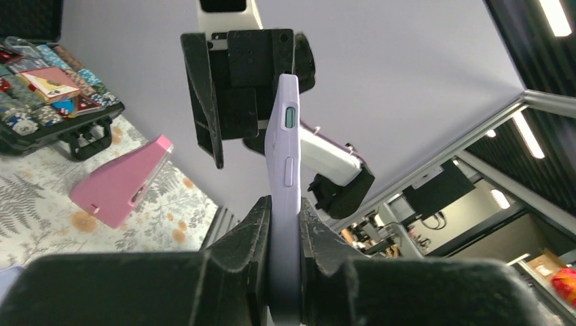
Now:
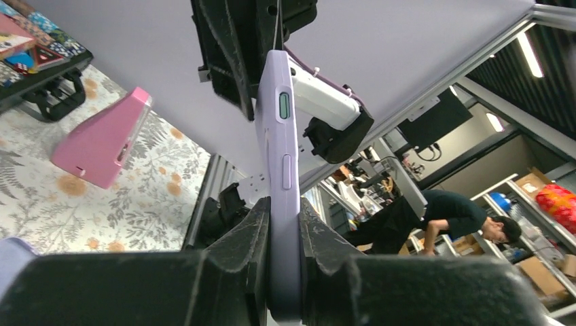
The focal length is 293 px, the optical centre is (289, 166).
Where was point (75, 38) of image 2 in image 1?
[112, 91]
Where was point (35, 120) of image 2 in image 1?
[63, 158]
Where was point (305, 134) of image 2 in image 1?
[310, 188]
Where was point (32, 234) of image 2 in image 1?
hidden
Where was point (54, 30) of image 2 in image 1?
[97, 83]
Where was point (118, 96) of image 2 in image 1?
[140, 144]
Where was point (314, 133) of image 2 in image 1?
[318, 187]
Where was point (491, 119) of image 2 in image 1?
[496, 196]
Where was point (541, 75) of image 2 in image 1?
[541, 155]
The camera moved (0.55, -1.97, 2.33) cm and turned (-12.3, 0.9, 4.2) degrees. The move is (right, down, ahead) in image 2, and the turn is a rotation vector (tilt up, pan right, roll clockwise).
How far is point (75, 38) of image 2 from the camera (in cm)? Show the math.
Match in image 1: (112, 91)
Lens distortion: small
Without the rotation = (112, 91) rotated by (12.3, -0.9, -4.2) degrees = (83, 33)
Parallax in x = 83 − 75 = 8 px, too small to triangulate
Estimated depth ≈ 74.4 cm
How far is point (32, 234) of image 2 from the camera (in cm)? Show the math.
Match in image 1: hidden, so can't triangulate
Estimated depth ≈ 42.9 cm
